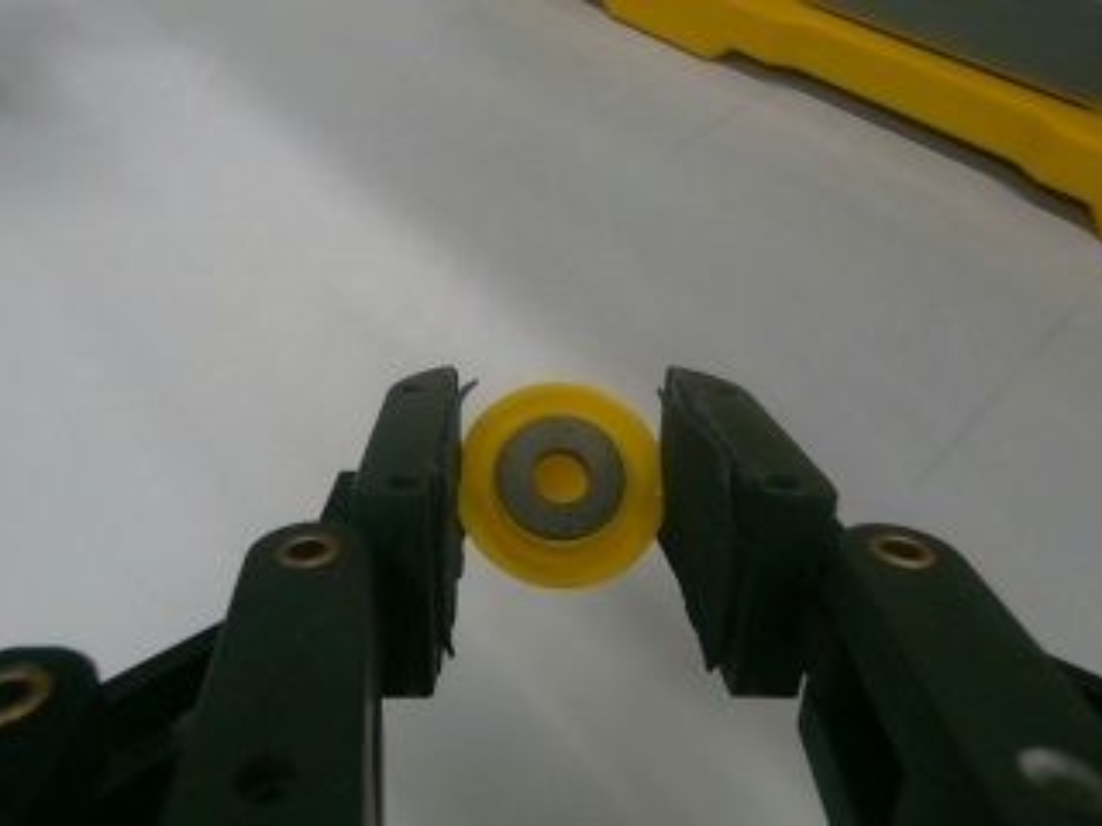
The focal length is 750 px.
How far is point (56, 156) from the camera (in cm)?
24.8
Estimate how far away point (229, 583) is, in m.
0.155
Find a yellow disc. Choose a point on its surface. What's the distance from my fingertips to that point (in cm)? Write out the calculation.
Where the fingertips would meet: at (560, 470), depth: about 11.2 cm
Yellow disc: at (569, 555), depth: about 9.0 cm
Forward = object depth - fingertip depth = 9.0 - 11.2 = -2.2 cm
Right of the fingertips: about -0.1 cm
Down from the fingertips: about 0.9 cm
Straight-line distance = sqrt(forward^2 + right^2 + down^2) = sqrt((-2.2)^2 + (-0.1)^2 + 0.9^2) = 2.4 cm
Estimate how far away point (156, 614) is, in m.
0.151
